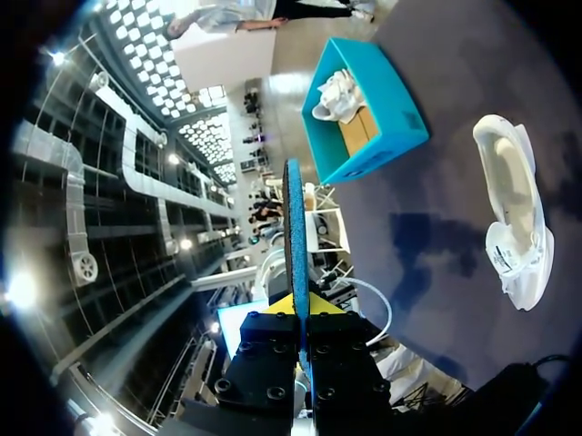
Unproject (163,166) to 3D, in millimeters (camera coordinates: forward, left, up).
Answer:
(5420, 5163, 2085)

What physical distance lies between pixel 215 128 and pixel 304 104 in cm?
800.1

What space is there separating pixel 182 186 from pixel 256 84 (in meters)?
5.00

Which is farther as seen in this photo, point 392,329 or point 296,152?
point 296,152

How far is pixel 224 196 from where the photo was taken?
25.291ft

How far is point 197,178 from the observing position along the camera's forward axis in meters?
7.22

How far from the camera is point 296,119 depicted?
350.9 centimetres

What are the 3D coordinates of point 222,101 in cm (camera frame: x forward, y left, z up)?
(590.3, 319.7, 479.7)

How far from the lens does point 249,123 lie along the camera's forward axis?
6832 millimetres

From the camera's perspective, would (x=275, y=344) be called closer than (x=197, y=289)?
Yes

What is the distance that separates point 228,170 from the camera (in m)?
7.62

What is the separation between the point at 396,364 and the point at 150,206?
687.0 centimetres

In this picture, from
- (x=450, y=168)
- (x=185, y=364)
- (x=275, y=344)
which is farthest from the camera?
(x=185, y=364)

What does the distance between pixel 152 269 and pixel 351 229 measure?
241.35 inches

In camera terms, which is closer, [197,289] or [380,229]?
[380,229]

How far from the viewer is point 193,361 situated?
4347 millimetres

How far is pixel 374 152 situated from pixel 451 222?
0.23 m

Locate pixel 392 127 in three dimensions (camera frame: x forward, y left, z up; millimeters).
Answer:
(282, -156, 169)

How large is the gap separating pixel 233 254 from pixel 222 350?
4110mm

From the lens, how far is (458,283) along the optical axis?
30.7cm

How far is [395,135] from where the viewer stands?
11.31 inches

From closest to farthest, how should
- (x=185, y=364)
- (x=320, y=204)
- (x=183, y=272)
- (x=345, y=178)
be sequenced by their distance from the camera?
(x=345, y=178), (x=320, y=204), (x=185, y=364), (x=183, y=272)

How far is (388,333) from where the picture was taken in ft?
2.15
